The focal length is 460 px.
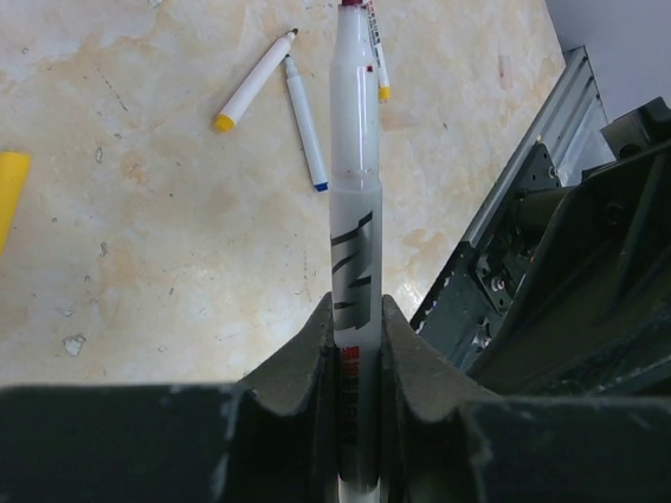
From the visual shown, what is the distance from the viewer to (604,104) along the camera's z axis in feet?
2.094

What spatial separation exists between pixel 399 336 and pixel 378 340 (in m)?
0.010

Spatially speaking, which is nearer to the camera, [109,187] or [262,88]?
[109,187]

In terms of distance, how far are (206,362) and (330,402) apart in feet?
0.555

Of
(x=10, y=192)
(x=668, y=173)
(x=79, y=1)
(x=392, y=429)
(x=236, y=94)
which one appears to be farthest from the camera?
(x=236, y=94)

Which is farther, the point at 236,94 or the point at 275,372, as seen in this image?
the point at 236,94

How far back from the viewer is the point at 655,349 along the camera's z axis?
6.9 cm

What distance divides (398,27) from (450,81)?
7.3 cm

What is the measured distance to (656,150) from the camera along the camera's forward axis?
0.101 meters

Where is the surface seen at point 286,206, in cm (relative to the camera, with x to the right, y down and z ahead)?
(-2.9, -2.7, 28.4)

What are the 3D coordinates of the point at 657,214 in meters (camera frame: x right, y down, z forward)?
(0.067, -0.008, 0.092)

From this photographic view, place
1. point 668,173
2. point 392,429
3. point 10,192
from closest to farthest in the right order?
point 392,429 < point 668,173 < point 10,192

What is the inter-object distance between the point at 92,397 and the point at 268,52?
10.58 inches

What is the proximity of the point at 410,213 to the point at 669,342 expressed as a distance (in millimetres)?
295

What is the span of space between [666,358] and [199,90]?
24.0 centimetres

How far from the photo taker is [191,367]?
0.794 feet

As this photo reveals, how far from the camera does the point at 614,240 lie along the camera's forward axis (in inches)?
4.23

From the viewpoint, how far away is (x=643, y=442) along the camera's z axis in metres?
0.031

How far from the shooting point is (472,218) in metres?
0.418

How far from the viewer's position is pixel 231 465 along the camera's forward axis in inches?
1.46

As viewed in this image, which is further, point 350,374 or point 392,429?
point 350,374

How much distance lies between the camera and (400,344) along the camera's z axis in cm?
10.2

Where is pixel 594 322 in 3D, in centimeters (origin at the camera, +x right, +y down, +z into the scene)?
(4.6, 1.3, 7.9)
